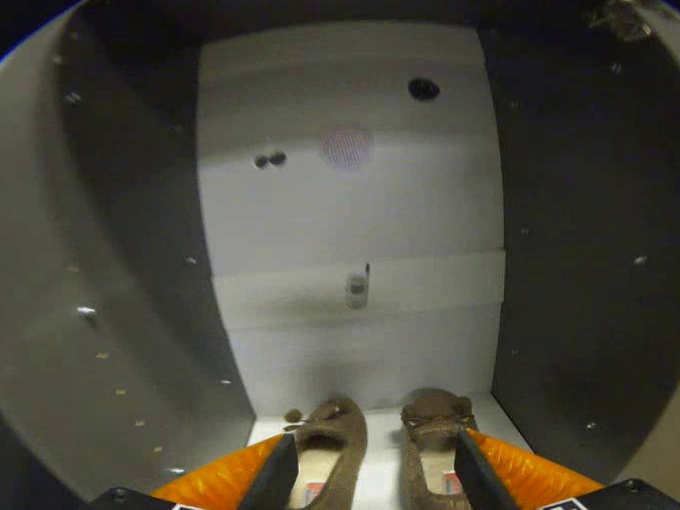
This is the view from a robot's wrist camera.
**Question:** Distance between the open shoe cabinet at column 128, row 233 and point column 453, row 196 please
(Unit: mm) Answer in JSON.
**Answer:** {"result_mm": 315}

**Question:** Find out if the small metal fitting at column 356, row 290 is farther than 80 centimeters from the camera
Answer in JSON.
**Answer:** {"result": false}

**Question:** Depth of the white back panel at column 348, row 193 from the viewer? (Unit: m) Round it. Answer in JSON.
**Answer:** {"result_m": 0.35}

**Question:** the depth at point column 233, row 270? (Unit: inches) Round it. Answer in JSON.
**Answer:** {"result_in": 14}

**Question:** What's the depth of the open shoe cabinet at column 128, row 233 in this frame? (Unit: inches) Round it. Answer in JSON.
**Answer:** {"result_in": 8}

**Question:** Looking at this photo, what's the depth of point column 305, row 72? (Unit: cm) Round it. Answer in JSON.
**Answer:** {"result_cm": 33}

